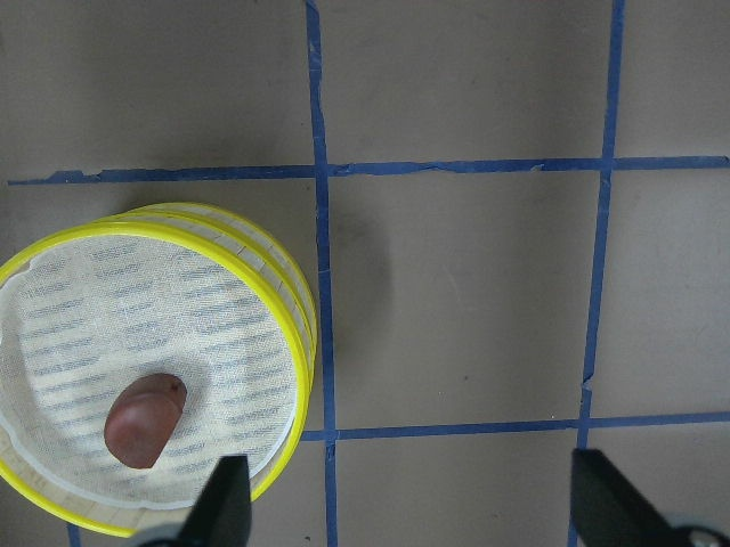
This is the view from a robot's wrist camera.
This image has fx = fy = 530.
Query: What is the distance between the camera and point [119, 472], in cm? Just the number.
Result: 38.8
Query: What is the distance between the camera and point [643, 446], in cm? Just the number.
Result: 50.3
Query: What is the distance between the camera and point [562, 26], in cm? Just the number.
Result: 41.1
